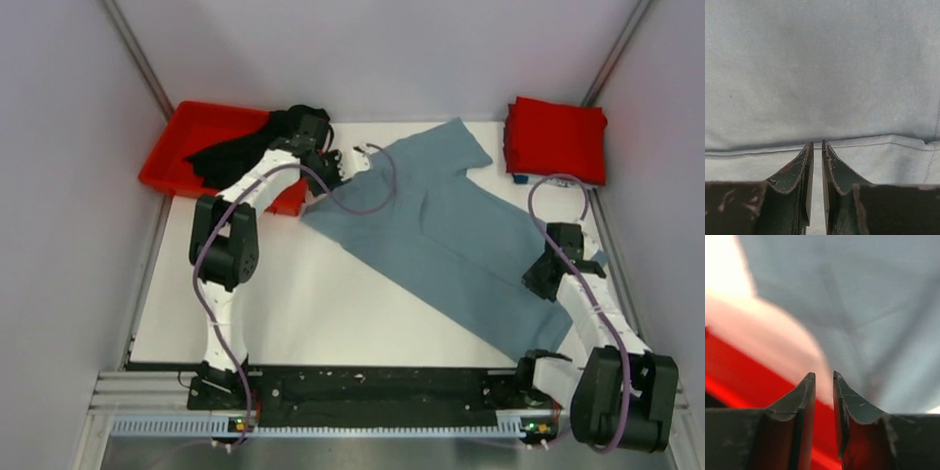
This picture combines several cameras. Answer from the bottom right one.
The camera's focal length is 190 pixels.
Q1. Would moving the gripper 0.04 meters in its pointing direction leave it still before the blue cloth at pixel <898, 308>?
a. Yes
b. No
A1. a

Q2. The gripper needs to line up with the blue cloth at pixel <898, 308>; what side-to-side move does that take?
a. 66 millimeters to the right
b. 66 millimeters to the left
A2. a

